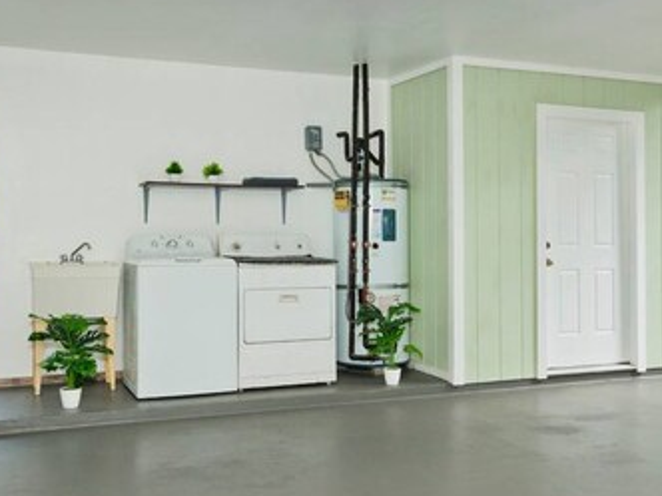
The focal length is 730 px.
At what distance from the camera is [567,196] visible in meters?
6.33

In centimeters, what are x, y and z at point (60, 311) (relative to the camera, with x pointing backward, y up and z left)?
(-504, -45, 190)

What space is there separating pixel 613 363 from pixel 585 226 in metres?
1.23

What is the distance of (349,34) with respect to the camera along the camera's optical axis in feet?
16.5

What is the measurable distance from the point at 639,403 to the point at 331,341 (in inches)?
88.9

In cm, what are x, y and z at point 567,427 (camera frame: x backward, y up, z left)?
(-473, -114, -149)

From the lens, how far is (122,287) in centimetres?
556

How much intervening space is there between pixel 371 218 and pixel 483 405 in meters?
1.73

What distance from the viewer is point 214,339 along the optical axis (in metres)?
5.12

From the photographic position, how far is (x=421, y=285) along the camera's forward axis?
6.09 meters

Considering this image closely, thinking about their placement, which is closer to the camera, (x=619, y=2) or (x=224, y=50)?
(x=619, y=2)

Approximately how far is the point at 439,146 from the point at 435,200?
0.43 meters

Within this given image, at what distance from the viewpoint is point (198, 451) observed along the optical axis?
162 inches

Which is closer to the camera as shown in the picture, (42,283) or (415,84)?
(42,283)

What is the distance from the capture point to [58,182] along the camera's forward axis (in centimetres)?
549

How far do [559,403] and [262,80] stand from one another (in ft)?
11.3

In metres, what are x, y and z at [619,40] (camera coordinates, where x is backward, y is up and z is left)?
(-5.29, 1.48, -2.04)

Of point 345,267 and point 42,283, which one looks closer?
point 42,283

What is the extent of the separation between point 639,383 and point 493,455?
103 inches

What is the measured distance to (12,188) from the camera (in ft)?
17.6

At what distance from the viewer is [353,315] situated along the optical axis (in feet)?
19.3
